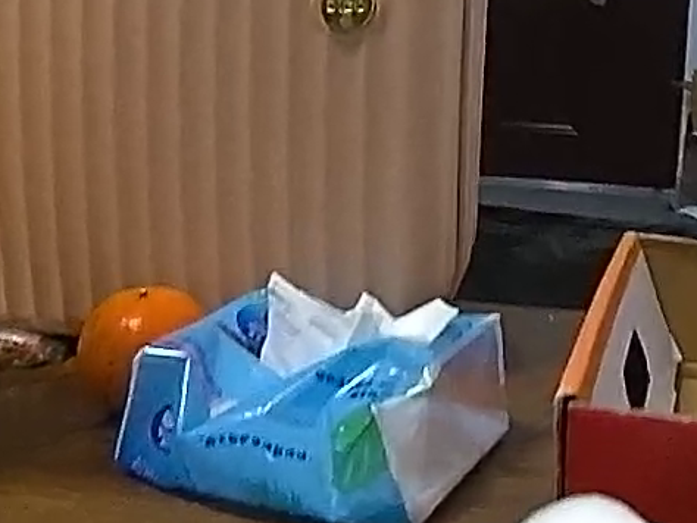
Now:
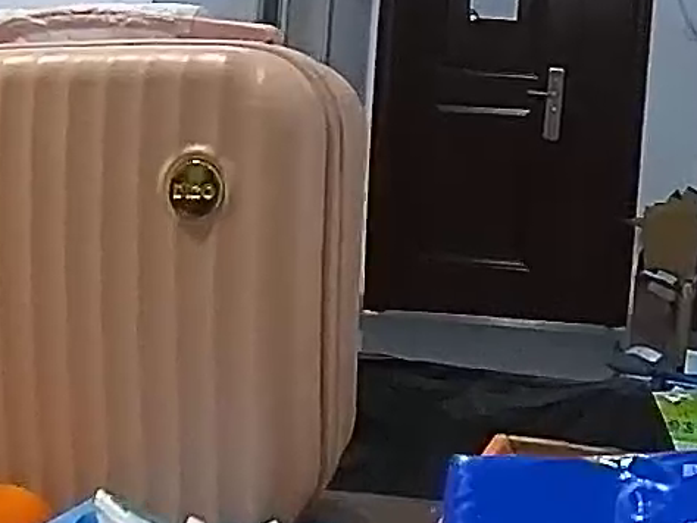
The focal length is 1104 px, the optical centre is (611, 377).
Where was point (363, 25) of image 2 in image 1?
out of view
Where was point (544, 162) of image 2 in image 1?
[592, 26]
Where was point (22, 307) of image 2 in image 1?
[171, 121]
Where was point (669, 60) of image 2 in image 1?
out of view
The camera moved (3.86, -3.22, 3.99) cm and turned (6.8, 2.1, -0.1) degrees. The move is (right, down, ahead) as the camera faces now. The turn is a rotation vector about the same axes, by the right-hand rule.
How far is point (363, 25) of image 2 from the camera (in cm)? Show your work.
Match in image 1: out of view, so can't triangulate
Depth by eye ~ 438.5 cm
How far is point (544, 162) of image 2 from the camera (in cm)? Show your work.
Match in image 1: (592, 26)
Lens distortion: too large to triangulate
Depth by eye ~ 467.0 cm
